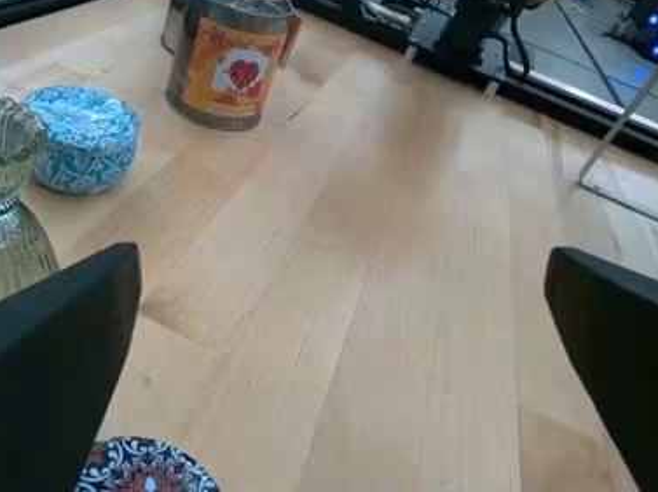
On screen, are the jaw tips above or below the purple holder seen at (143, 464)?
Above.
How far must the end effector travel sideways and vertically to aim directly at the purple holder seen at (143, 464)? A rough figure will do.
Left 6cm, down 8cm.
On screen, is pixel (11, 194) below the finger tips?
No.
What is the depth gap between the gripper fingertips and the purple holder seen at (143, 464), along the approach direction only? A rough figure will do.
3cm.
